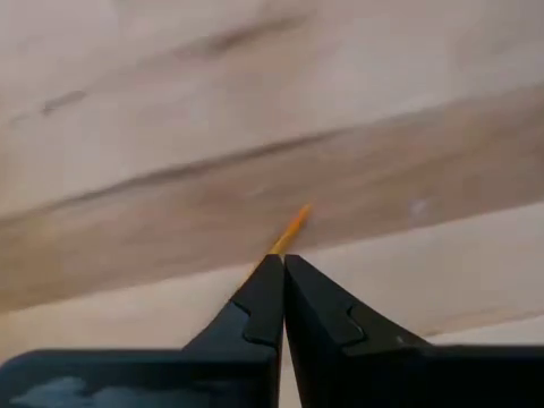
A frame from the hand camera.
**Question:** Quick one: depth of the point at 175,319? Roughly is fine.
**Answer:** about 15 centimeters

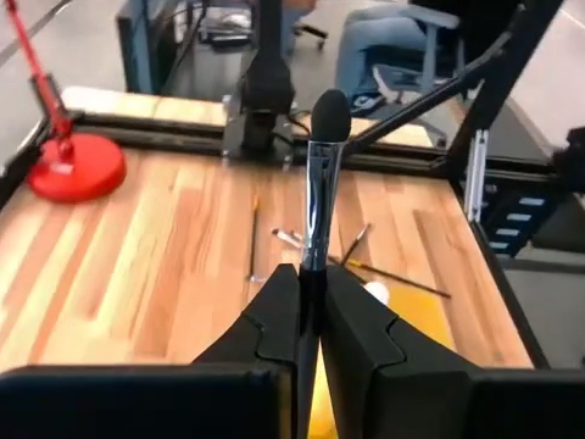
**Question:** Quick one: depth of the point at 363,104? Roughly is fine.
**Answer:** about 229 centimeters

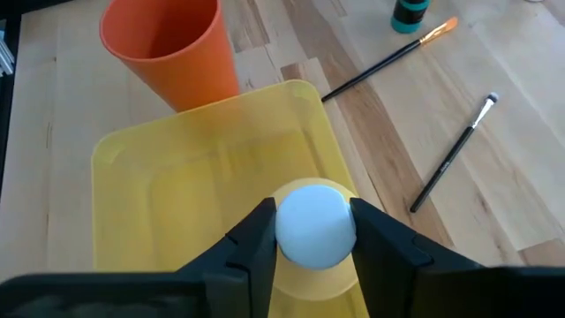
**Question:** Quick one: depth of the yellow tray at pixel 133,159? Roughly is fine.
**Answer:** about 26 centimeters

